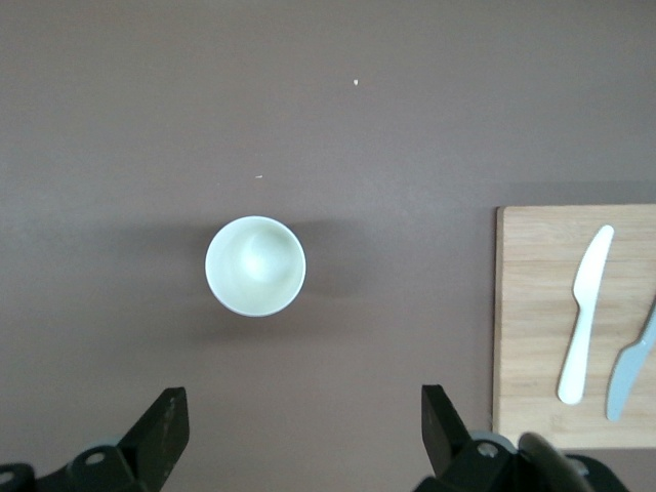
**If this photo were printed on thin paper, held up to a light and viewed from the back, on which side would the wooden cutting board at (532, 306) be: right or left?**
Left.

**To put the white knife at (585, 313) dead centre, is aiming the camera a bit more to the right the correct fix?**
Yes.

